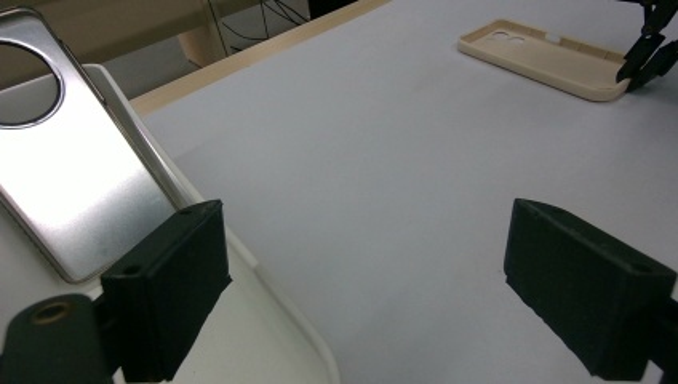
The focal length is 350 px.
Q: how far point (x=429, y=136) from the phone seen at (x=56, y=168)
Measure in cm.
A: 26.9 cm
Q: Quick one: point (x=429, y=136) nearer the lens than point (x=405, y=365)?
A: no
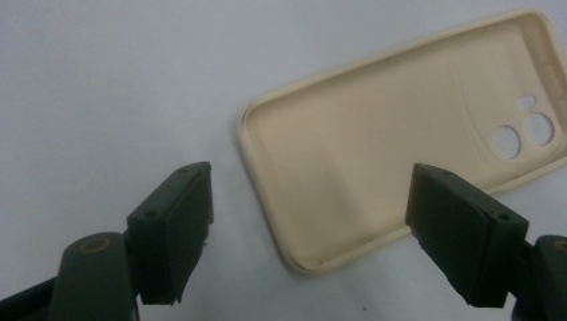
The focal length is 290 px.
Q: how far point (x=143, y=186) from the case seen at (x=393, y=166)
Measure in cm.
A: 11.8 cm
